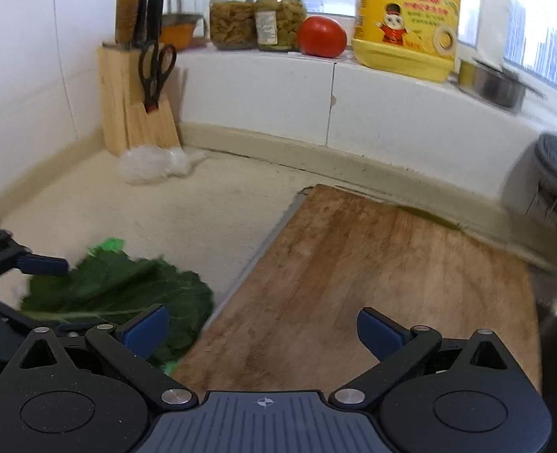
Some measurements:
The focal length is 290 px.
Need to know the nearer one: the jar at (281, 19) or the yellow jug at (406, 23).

yellow jug

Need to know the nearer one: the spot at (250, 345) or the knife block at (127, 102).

spot at (250, 345)

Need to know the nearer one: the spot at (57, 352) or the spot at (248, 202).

spot at (57, 352)

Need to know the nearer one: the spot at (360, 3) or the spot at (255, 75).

spot at (360, 3)

